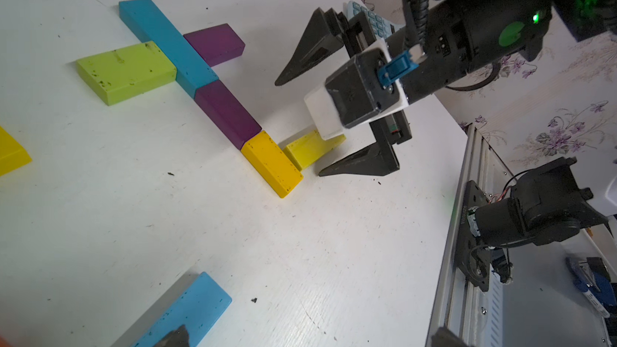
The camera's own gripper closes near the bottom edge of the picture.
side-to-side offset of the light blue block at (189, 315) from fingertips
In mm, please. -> 78 left
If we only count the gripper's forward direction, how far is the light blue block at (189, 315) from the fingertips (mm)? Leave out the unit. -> 49
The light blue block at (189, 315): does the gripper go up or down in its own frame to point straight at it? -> down
